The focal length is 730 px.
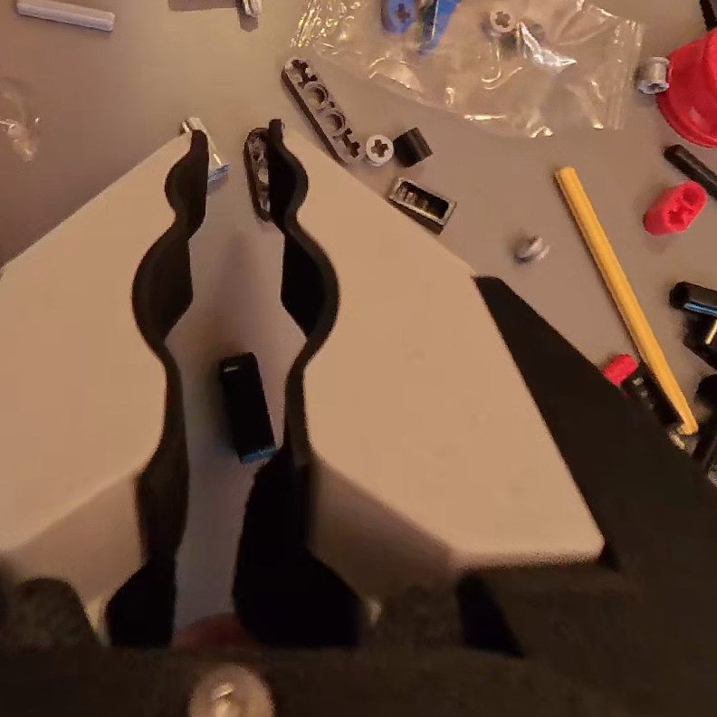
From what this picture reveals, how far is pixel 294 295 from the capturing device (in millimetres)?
112

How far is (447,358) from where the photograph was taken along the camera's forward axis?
87 millimetres

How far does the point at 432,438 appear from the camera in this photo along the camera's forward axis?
0.079m

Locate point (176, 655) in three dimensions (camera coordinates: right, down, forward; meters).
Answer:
(-0.014, 0.021, 0.057)

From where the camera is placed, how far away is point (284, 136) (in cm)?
12.2

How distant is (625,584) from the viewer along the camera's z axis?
0.071m

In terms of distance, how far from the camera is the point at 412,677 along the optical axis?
2.30 inches

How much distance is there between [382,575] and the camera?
77 millimetres

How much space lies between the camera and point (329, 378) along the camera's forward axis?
0.083m

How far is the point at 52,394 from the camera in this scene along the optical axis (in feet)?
0.249
